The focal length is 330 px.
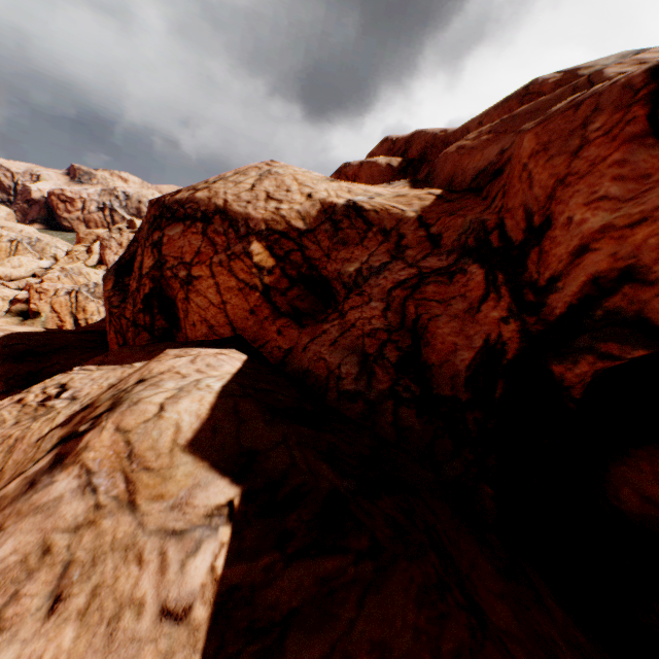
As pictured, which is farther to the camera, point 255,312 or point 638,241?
point 255,312

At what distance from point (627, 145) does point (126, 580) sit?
9262 millimetres

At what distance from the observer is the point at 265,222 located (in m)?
10.1

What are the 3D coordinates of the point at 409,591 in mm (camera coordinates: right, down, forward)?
(939, 3085, 3879)

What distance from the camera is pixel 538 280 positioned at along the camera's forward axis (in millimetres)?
6395

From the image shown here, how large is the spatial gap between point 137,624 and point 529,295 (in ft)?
25.6

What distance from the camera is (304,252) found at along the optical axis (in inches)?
403

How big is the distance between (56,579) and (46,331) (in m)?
19.7

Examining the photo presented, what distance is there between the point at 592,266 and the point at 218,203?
10.1 m

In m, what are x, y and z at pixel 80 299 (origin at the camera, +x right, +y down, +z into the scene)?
(-30.59, -3.74, 40.53)

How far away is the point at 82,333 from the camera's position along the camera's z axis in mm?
18438

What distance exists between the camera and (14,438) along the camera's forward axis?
22.4 ft

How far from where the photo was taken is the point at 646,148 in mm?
5047

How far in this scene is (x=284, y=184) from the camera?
11352 millimetres

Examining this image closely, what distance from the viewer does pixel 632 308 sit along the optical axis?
510cm

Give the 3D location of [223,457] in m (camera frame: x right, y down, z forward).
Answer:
(-1.65, 2.01, 5.16)

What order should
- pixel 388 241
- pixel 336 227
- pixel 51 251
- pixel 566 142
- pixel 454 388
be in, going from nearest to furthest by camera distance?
1. pixel 566 142
2. pixel 454 388
3. pixel 388 241
4. pixel 336 227
5. pixel 51 251

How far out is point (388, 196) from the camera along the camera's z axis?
10.9m

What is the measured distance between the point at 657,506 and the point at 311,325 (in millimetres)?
8189

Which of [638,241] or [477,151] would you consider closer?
[638,241]

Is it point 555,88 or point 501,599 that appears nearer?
point 501,599

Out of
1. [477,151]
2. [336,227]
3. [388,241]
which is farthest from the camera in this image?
[477,151]

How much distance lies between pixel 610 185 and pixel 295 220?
7.55 m
